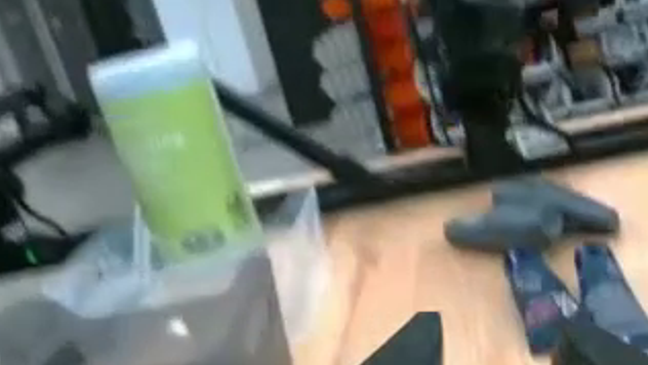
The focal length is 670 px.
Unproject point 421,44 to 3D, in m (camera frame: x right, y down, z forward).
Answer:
(0.084, -0.116, 0.563)

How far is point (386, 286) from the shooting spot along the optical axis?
20.93 inches

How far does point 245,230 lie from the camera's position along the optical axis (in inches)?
26.58

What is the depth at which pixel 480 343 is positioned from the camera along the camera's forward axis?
1.360ft

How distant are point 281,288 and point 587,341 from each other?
38.3 cm

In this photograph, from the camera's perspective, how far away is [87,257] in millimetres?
574

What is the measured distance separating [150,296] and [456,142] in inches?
14.90

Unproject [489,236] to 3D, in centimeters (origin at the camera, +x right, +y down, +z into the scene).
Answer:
(13.3, 4.4, 52.2)

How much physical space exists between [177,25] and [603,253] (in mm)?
4378

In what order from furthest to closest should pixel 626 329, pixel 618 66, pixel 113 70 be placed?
pixel 618 66 > pixel 113 70 > pixel 626 329

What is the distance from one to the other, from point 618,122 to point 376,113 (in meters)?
2.020

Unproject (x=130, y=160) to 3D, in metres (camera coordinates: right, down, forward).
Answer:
(-0.174, -0.018, 0.647)

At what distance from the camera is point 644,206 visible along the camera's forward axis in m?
0.537

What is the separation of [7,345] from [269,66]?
405.5 centimetres

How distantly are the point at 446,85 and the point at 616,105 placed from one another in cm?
166.0

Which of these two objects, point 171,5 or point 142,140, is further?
point 171,5

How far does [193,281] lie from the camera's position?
483 mm

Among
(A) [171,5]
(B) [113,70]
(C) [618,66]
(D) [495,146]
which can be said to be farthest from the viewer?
(A) [171,5]

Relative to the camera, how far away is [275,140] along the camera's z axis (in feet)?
2.452

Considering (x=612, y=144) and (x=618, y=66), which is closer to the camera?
(x=612, y=144)

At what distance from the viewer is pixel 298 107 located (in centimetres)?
411.0

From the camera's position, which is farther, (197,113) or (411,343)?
(197,113)

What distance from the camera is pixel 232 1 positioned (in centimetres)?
440.0
